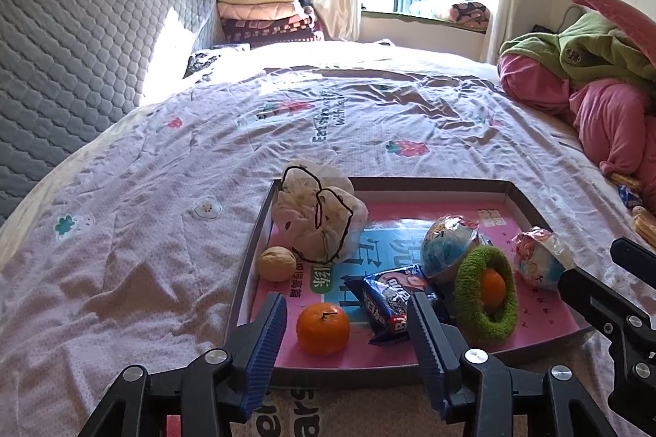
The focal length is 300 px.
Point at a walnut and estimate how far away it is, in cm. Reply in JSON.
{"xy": [276, 263], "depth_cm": 24.1}
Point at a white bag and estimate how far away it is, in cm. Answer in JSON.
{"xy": [318, 213], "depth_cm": 27.4}
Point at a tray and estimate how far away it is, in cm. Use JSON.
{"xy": [498, 217], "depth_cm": 32.9}
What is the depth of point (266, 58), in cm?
97.1
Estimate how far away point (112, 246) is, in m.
0.259
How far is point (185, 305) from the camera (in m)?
0.231
